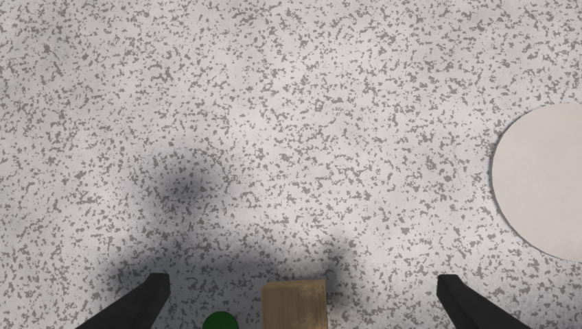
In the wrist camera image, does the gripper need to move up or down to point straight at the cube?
down
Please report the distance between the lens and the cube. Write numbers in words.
two hundred four millimetres
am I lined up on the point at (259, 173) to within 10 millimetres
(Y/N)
N
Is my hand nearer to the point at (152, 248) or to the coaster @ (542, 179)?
the point at (152, 248)
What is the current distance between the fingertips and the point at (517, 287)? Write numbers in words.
one hundred sixty-three millimetres
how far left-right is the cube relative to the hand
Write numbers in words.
left three millimetres
